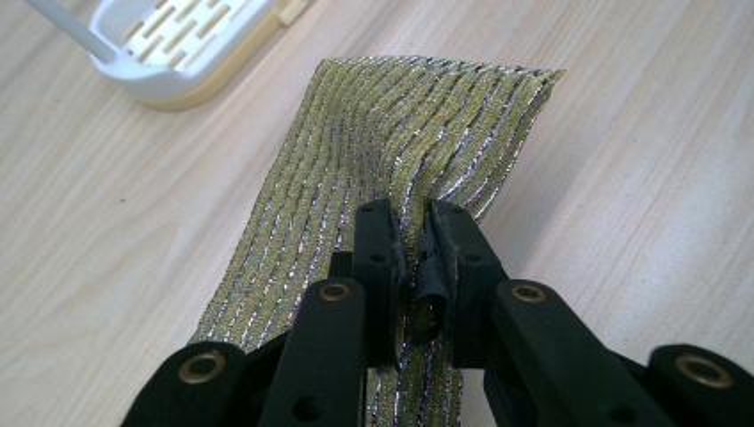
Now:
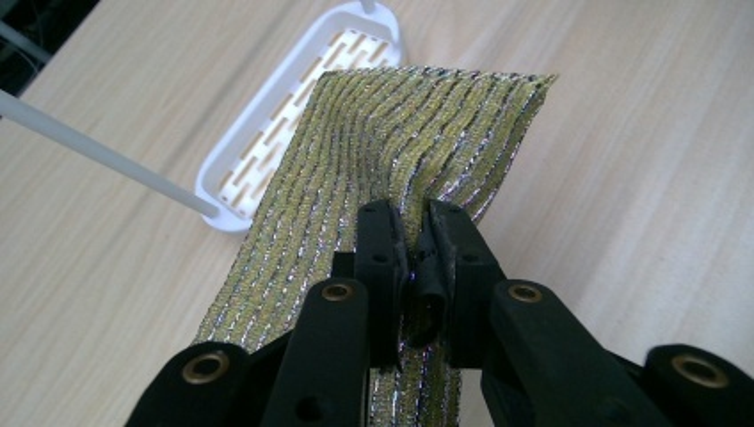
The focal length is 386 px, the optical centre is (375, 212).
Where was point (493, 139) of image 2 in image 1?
moved
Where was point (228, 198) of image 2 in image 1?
[135, 52]
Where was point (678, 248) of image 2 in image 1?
[649, 132]
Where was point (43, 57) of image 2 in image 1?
out of view
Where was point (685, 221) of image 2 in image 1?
[660, 104]
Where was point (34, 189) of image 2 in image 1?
out of view
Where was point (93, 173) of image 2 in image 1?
out of view
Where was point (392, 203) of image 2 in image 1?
moved
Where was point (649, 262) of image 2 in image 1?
[616, 146]
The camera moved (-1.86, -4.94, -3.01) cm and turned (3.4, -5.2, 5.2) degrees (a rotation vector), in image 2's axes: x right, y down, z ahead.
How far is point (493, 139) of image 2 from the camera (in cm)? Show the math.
Match in image 1: it moved, so can't triangulate
Depth ≈ 11.4 cm
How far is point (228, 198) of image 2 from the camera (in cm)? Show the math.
Match in image 1: (135, 52)
Lens distortion: small
With the camera's turn undone = (135, 52) rotated by (-3.4, 5.2, -5.2) degrees = (174, 105)
Parallax in y = 105 - 198 = -93 px
Pixels from centre = 105 - 212 = -107 px
Depth = (focal length * move down - pixels from centre * move ahead) / parallax = (386 * (-4.94) - (-107) * (-3.01)) / (-93) = (-1906.84 - 322.07) / (-93) = -2228.91 / (-93) = 24.0 cm
